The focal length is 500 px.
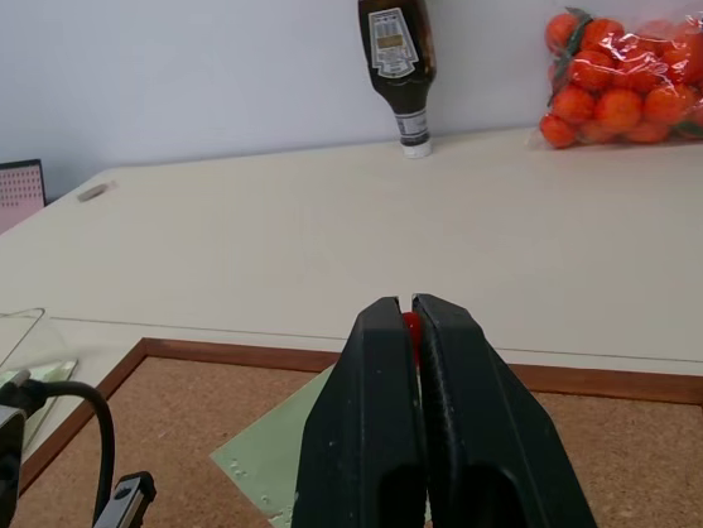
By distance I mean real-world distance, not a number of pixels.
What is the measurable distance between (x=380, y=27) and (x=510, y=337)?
15.80 inches

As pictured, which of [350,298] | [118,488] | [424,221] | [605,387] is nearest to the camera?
[118,488]

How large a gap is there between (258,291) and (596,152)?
37.8 cm

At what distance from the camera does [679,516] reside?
20.0 cm

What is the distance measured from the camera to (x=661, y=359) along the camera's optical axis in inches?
10.93

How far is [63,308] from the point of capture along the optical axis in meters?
0.51

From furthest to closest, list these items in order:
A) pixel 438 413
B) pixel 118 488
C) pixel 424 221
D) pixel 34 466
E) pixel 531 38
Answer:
pixel 531 38 → pixel 424 221 → pixel 34 466 → pixel 118 488 → pixel 438 413

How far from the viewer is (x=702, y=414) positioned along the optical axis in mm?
234

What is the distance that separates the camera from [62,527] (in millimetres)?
271

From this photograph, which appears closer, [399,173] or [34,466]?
[34,466]

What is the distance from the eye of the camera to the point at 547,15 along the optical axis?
539mm

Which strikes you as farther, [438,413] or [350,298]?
[350,298]

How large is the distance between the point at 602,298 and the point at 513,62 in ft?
1.18

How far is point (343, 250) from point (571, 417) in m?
0.26

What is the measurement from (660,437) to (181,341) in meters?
0.32

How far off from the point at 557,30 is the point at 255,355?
0.46 metres

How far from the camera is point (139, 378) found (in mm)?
365

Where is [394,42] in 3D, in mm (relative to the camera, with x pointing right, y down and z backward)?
(49, -252, -558)

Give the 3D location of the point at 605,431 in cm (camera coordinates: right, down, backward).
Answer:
(12.5, 8.3, -24.0)

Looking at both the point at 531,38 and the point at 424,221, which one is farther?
the point at 531,38

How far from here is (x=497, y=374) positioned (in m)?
0.07

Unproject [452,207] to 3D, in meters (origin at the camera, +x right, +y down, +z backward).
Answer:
(0.100, -0.055, -0.486)

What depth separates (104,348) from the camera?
42.7 cm
